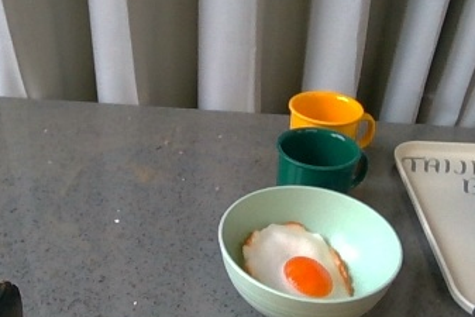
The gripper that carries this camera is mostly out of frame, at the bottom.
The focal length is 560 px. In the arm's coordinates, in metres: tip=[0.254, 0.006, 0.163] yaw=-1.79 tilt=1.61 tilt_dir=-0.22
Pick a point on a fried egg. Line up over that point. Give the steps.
Fried egg: pixel (288, 257)
Spot straight below the gripper: below the image
Error right in the image ≈ 0.068 m
Error up in the image ≈ 0.267 m
Image right, in the arm's axes = (cos(yaw), sin(yaw)) = (cos(-1.79), sin(-1.79)) = (-0.217, -0.976)
Image up, in the arm's axes = (-sin(yaw), cos(yaw)) = (0.976, -0.217)
Move = error right * image right + error up * image up = 0.068 * (-0.217, -0.976) + 0.267 * (0.976, -0.217) = (0.246, -0.124) m
New position = tip + move = (0.254, 0.006) + (0.246, -0.124) = (0.500, -0.118) m
Length of the move = sqrt(0.246^2 + (-0.124)^2) = 0.275 m
Lined up before the move (within 0.02 m)? 0.275 >= 0.02, so no
